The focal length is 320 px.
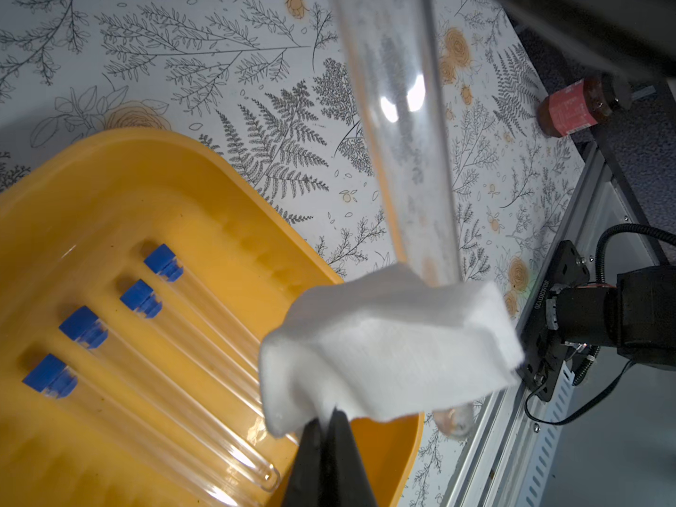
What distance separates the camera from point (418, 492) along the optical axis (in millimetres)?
286

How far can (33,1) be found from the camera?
0.573ft

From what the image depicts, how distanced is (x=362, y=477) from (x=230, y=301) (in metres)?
0.163

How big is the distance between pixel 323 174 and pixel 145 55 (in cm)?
14.7

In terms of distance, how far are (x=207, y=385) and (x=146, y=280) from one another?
7.2cm

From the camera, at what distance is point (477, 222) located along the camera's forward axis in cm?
36.6

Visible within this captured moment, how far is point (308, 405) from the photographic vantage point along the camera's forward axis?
9.1cm

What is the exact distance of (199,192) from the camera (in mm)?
189

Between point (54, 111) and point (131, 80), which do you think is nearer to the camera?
point (54, 111)

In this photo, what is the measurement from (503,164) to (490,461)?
31.3 centimetres

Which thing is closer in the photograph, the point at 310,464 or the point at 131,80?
the point at 310,464

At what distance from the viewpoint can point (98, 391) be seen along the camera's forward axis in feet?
0.558

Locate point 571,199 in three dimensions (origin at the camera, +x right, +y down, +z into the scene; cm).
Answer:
(34.2, -7.6, 48.6)

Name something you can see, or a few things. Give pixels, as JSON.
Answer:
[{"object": "white cloth", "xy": [384, 346]}]

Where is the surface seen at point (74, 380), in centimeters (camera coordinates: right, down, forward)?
(-13.9, 6.3, 16.1)

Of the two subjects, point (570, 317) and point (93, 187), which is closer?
point (93, 187)

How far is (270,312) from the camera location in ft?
0.746

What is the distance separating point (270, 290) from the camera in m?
0.229
